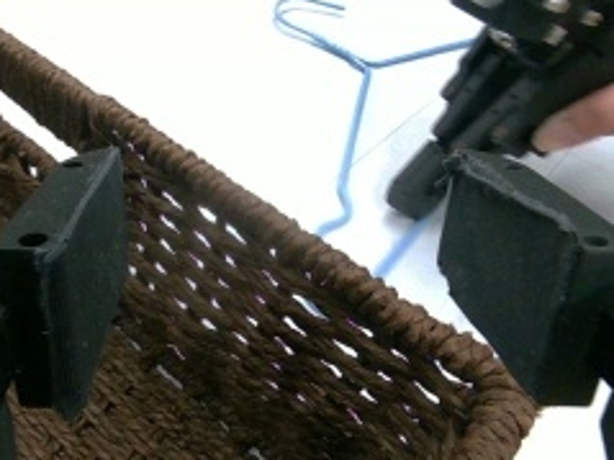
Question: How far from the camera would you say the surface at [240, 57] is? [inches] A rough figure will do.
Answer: Somewhere near 16 inches.

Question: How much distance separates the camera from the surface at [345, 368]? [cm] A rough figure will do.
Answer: Around 15 centimeters.

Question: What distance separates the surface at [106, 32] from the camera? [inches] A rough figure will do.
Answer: I'd estimate 16 inches.

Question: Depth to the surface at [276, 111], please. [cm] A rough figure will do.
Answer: Around 37 centimeters.

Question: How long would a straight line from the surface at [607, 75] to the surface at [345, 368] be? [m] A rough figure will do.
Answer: approx 0.19 meters

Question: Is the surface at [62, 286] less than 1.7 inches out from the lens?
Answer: Nope

